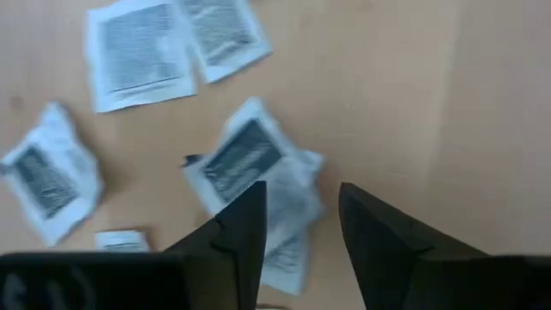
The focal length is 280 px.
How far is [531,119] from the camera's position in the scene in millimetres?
101

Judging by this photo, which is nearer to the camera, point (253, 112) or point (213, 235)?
point (213, 235)

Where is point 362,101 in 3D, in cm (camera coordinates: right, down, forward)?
(3.4, -2.2, 11.2)

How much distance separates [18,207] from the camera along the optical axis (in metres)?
0.142

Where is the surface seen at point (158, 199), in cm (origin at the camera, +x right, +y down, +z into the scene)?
(-5.4, 2.0, 12.8)

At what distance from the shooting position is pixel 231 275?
61mm

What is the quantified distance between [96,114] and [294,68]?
9.6cm

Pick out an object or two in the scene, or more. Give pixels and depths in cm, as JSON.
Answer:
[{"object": "sachets", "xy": [250, 168], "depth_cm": 12.1}]

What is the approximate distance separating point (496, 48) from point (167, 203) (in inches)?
5.78

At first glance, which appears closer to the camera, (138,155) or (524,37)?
(524,37)

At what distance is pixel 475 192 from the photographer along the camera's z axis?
0.106m

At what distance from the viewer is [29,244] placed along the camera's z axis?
142 millimetres

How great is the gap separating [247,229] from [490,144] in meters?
0.096

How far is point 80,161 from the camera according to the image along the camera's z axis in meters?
0.134

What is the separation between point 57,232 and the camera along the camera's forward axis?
5.41 inches

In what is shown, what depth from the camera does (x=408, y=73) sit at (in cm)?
10.8

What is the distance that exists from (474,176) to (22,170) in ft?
0.681

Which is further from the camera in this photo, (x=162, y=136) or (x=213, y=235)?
(x=162, y=136)
